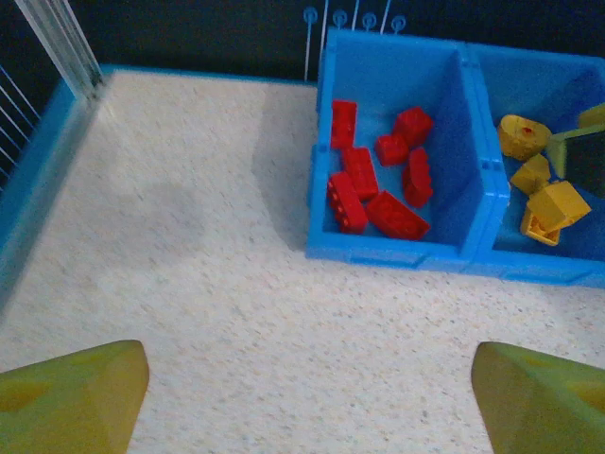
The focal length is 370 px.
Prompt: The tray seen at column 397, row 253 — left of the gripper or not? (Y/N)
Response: N

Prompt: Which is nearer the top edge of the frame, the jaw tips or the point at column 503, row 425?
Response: The jaw tips are nearer the top of the frame than the point at column 503, row 425.

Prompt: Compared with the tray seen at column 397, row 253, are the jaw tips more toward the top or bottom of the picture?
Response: The jaw tips are closer to the bottom edge than the tray seen at column 397, row 253.

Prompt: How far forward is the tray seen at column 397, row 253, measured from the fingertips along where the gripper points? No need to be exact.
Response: About 9 in along the axis.

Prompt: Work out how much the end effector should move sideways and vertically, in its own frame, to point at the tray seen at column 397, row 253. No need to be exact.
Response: Shift 3 in to the right and 4 in down.

